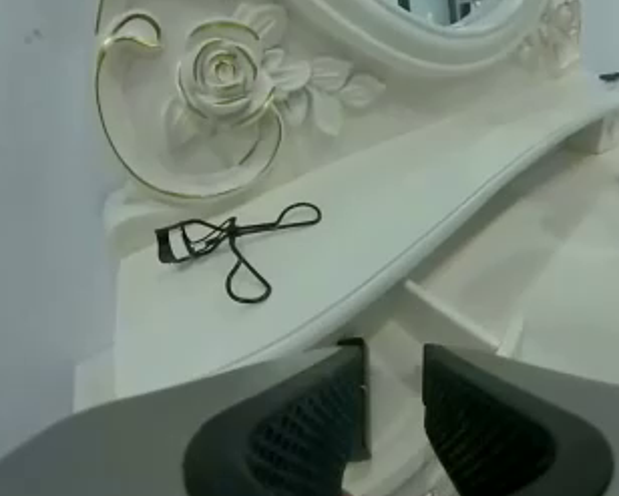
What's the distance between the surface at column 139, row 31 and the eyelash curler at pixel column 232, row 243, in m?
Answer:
0.142
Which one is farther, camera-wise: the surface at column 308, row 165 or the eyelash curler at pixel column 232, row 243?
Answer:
surface at column 308, row 165
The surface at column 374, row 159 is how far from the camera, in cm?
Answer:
26.0
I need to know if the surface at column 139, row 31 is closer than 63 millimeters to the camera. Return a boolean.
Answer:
false
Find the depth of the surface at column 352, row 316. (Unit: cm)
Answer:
15.2
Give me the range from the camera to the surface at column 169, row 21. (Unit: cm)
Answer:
16.0
